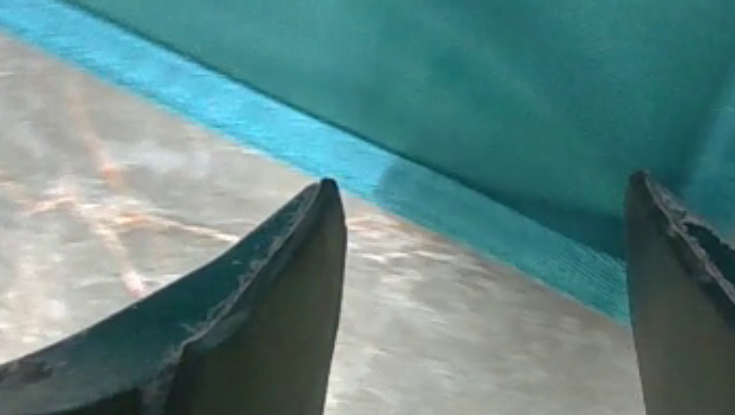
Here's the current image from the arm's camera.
Operator: Please report the distance between the lens and the point at (465, 169). Answer in cm. Reply in plain English.
Robot: That's 16.1 cm.
Operator: How much more remote from the camera is the point at (280, 194) than the point at (644, 194) in cm? Reply in plain English.
Robot: The point at (280, 194) is farther by 4.2 cm.
Operator: Estimate the distance between the camera and the point at (416, 399). Answer in cm. Reply in plain English.
Robot: It's roughly 18.1 cm from the lens.
